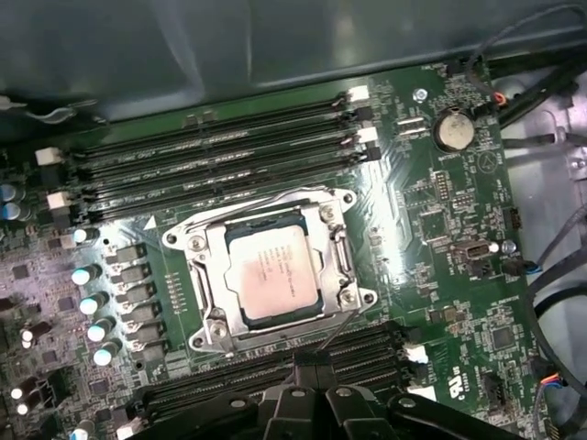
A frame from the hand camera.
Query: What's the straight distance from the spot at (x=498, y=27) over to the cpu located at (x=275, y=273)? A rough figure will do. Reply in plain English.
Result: roughly 16 cm
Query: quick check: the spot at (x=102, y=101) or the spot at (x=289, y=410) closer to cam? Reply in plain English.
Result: the spot at (x=289, y=410)
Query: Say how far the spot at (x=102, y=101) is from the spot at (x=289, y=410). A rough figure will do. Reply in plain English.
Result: Around 15 cm, point to point.
